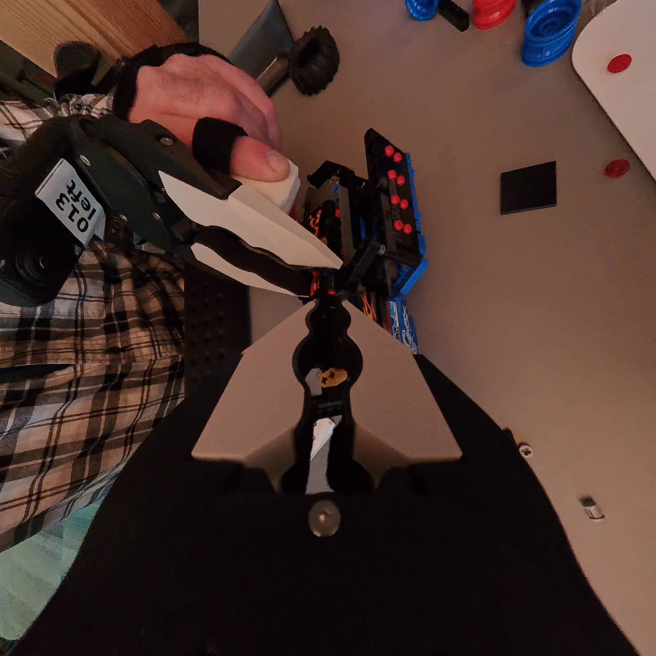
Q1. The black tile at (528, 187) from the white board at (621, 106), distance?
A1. about 0.064 meters

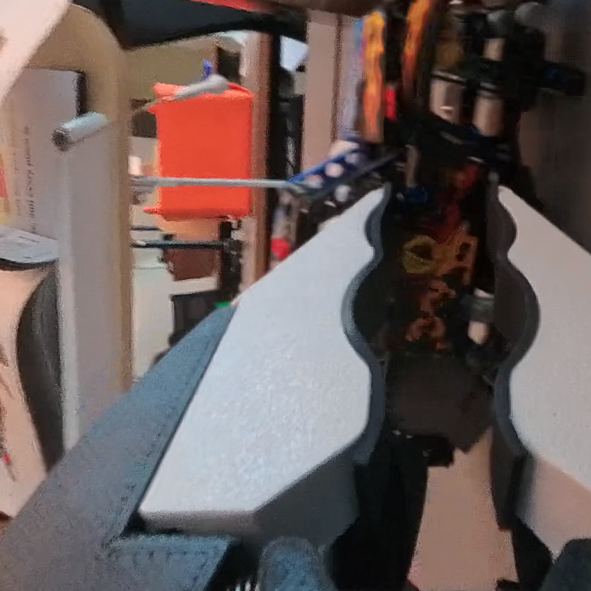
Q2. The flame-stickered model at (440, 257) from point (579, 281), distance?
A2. about 0.063 meters

